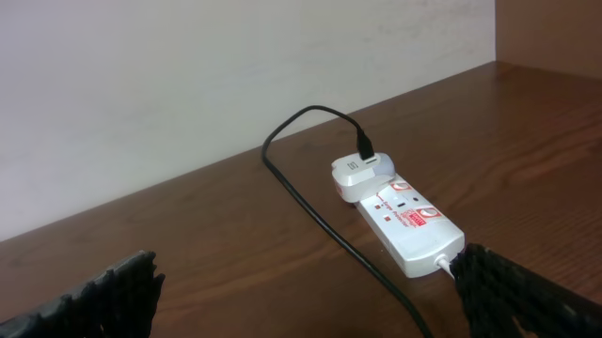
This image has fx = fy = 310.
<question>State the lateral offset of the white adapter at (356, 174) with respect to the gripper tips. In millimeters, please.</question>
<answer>Around 65 millimeters right.</answer>
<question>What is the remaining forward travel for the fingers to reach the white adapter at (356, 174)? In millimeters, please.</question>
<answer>239 millimeters ahead.</answer>
